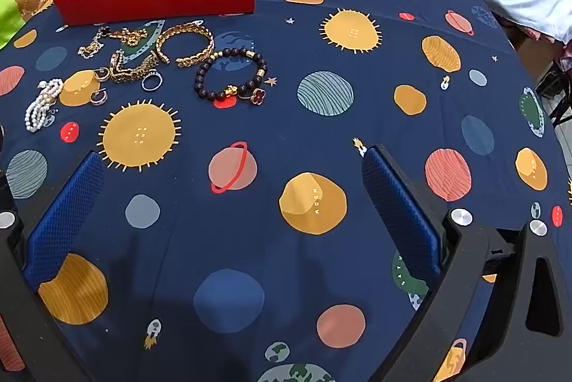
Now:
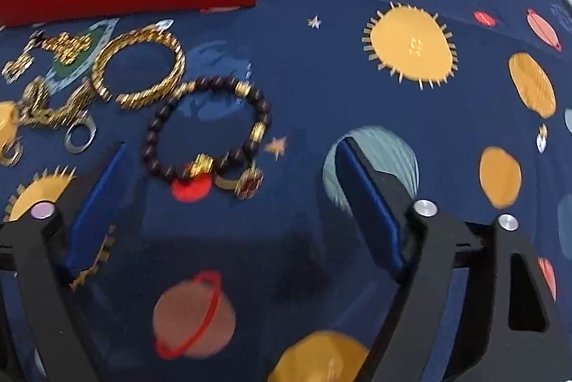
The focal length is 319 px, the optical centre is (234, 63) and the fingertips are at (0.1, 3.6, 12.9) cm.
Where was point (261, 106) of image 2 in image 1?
[261, 61]
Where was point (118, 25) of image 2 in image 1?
[166, 23]
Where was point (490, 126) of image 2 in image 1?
[403, 74]
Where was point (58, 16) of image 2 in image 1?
[114, 18]
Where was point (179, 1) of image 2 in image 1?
[203, 9]
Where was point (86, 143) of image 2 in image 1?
[157, 85]
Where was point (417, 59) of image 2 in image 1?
[353, 39]
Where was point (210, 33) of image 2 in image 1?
[227, 27]
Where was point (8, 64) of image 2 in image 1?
[82, 47]
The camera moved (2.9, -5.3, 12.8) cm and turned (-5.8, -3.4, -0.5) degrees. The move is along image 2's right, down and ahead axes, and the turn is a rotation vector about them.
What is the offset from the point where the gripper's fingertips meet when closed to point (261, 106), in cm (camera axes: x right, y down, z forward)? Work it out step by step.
Match in image 1: (261, 61)
Lens distortion: small
Corrected for the turn = (261, 61) rotated by (5.8, 3.4, 0.5) degrees = (281, 29)
Disparity in y = 29 - 106 = -77 px
Pixels from centre = 29 - 63 = -34 px
Depth = (focal length × move down - pixels from centre × move ahead) / disparity = (319 × (-5.3) - (-34) × 12.8) / (-77) = (-1690.7 - (-435.2)) / (-77) = -1255.5 / (-77) = 16.3 cm
Right of the camera = (x - centre x) × depth / focal length = (261 - 234) × 16.3 / 319 = 1.4 cm
Down from the camera = (y - centre y) × depth / focal length = (106 - 63) × 16.3 / 319 = 2.2 cm
From the fingertips = (right, down, depth) - fingertips = (1.4, 2.2, 16.3) - (0.1, 3.6, 12.9) = (1.3, -1.4, 3.4) cm
Is that point where the fingertips would close? no
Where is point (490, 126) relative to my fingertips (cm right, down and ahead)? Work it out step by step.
Match in image 1: (403, 74)
Lens distortion: too large to triangulate
Depth by eye ≈ 14.0 cm
Right of the camera ≈ 15.1 cm
Down from the camera ≈ 3.7 cm
From the fingertips = (right, down, depth) - fingertips = (15.1, 3.7, 14.0) - (0.1, 3.6, 12.9) = (15.0, 0.1, 1.1) cm
Is that point where the fingertips would close? no
